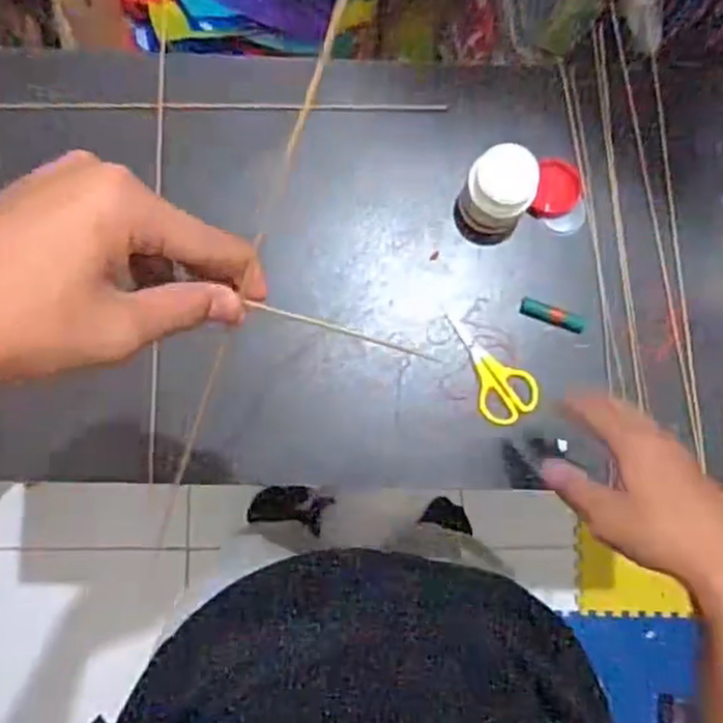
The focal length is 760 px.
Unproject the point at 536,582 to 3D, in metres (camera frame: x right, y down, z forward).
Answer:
(0.329, 0.416, 1.426)

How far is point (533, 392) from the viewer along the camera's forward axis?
68.0 cm

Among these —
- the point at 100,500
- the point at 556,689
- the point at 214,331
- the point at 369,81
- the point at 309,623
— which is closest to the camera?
the point at 556,689

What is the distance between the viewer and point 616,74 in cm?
71.2

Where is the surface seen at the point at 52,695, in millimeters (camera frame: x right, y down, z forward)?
(-588, 636, 1442)

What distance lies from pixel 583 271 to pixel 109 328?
1.688 ft

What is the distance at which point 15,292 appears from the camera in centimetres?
27.0

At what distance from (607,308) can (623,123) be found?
0.573 feet

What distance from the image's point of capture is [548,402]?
689 millimetres

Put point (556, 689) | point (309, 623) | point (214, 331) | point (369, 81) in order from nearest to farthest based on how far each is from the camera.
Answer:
point (556, 689) → point (309, 623) → point (214, 331) → point (369, 81)

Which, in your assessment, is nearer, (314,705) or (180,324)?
(180,324)

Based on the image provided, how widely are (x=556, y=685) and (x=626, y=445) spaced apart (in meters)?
0.15

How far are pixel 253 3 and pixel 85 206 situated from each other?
3.698 feet

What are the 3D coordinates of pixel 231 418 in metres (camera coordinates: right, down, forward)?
(-0.115, 0.051, 0.672)

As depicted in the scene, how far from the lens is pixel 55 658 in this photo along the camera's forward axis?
1.45 m

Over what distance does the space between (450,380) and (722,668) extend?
344 millimetres

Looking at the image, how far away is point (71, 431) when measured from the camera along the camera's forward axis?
648mm

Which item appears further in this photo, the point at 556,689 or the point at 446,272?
the point at 446,272

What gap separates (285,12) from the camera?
1267mm

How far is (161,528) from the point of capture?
1.52 m

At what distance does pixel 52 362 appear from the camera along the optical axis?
11.19 inches

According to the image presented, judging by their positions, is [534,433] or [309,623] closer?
[309,623]

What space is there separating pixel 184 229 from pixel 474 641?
1.013 ft
